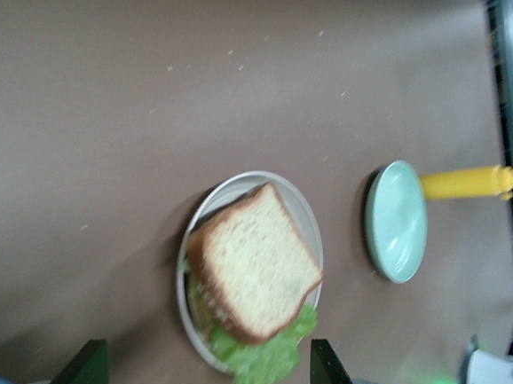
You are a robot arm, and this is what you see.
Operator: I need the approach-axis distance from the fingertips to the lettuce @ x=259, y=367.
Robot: 0.141 m
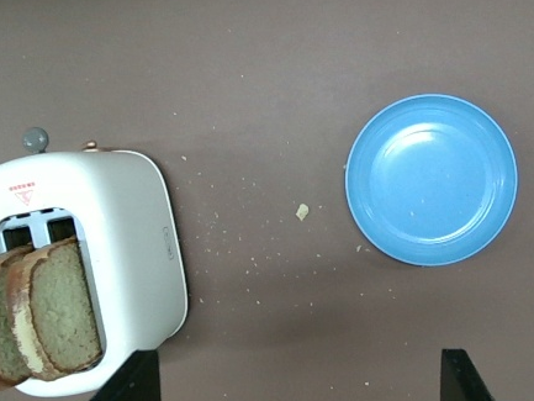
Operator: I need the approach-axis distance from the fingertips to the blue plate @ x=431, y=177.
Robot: 0.408 m
